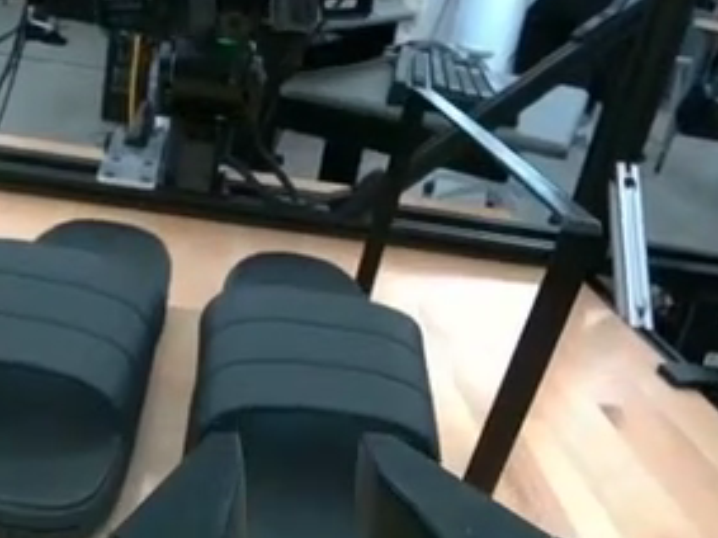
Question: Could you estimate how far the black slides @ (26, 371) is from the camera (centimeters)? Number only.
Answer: 25.8

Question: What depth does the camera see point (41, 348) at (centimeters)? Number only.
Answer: 26.4

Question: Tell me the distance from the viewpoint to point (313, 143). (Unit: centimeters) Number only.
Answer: 108.9

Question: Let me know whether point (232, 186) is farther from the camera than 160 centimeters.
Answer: no

